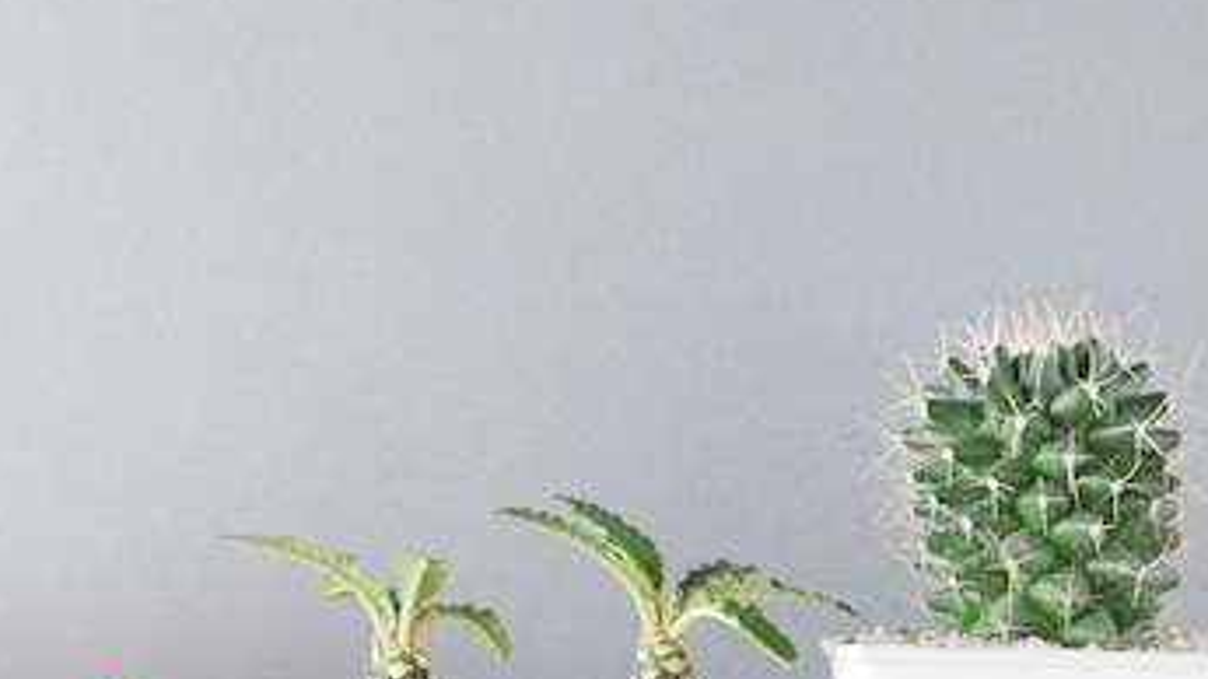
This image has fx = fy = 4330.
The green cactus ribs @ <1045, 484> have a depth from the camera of 37.1 in.
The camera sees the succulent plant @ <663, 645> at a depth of 38.3 in.
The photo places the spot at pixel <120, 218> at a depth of 41.3 in.
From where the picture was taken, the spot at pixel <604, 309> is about 41.3 in away.
